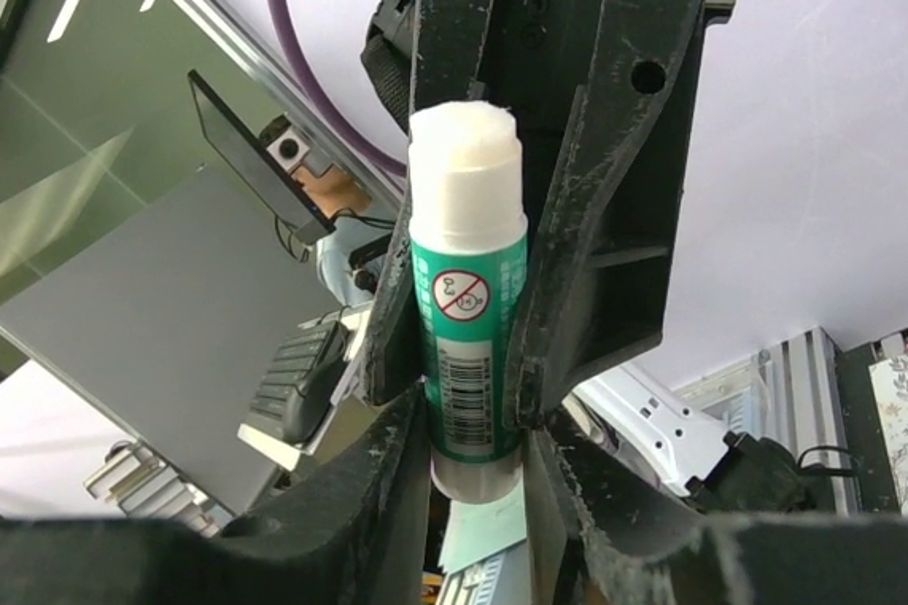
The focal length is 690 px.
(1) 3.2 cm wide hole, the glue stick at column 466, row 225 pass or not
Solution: Yes
